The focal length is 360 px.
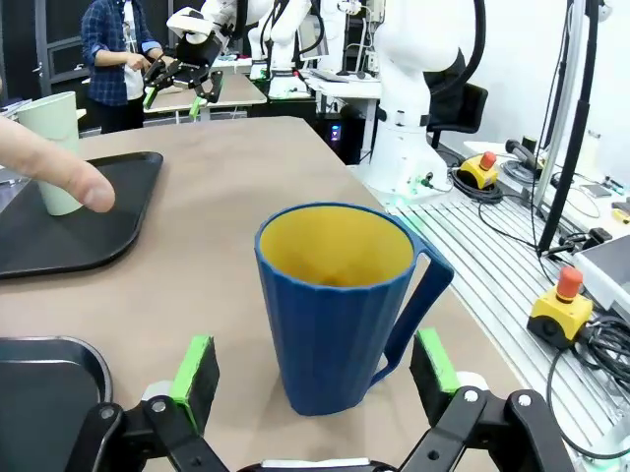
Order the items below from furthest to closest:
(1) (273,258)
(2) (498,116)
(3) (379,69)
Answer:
(2) (498,116)
(3) (379,69)
(1) (273,258)

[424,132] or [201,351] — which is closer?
[201,351]

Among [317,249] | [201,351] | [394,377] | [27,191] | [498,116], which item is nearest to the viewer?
[201,351]

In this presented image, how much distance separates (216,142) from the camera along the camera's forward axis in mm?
658

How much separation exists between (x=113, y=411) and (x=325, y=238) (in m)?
0.143

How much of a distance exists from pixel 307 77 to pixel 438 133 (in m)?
1.128

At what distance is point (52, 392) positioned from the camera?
0.189 m

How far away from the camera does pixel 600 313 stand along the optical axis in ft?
1.554

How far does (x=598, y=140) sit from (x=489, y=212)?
0.643 m

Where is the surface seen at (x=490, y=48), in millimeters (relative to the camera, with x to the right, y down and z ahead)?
(1462, -1603, 2401)

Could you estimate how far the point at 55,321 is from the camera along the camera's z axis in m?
0.250

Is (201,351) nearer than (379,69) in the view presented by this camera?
Yes

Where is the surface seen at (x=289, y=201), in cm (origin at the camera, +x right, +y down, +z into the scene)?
(-3.1, -5.2, 45.3)

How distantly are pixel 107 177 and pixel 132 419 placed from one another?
1.689 ft

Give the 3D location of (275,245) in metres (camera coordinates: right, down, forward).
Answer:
(-0.020, 0.002, 0.180)

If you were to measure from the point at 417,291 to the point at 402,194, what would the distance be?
58.5 centimetres

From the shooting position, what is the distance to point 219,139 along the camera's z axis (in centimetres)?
67.4

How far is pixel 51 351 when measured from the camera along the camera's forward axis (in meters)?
0.215

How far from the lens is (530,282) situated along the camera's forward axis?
1.801ft

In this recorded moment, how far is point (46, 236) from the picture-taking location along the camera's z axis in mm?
349

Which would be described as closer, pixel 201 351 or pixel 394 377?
pixel 201 351

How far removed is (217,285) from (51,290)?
0.173m

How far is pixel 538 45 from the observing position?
196.3 centimetres
